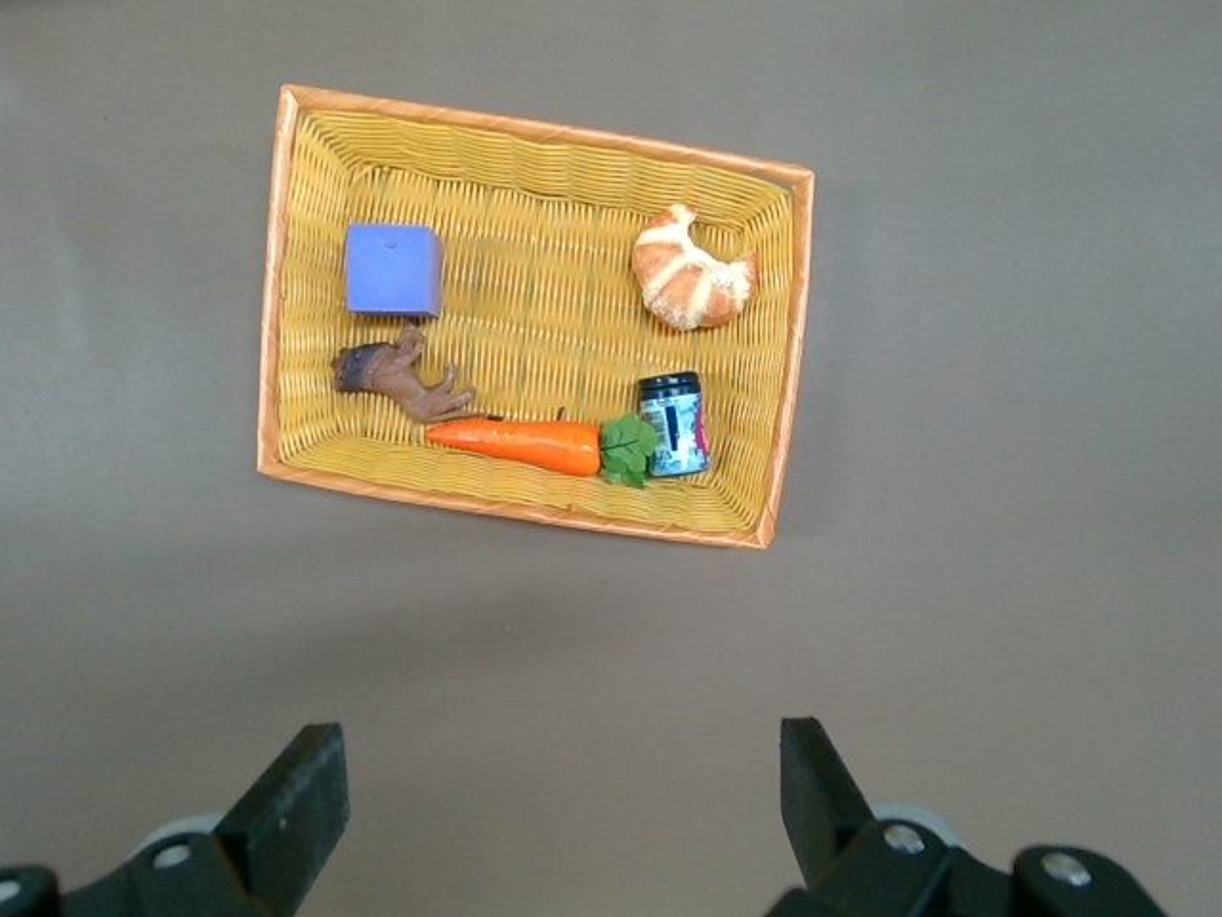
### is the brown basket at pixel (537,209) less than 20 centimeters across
No.

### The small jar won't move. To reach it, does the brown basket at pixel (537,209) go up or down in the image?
down

